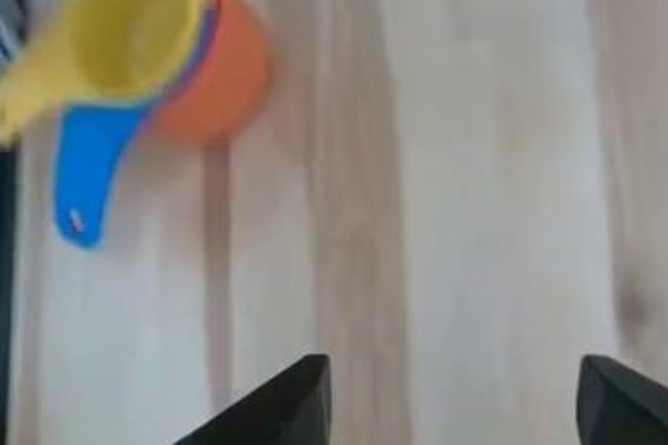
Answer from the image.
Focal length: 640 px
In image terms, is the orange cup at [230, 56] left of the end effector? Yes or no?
Yes
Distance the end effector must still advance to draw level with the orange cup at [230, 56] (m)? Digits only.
0.207
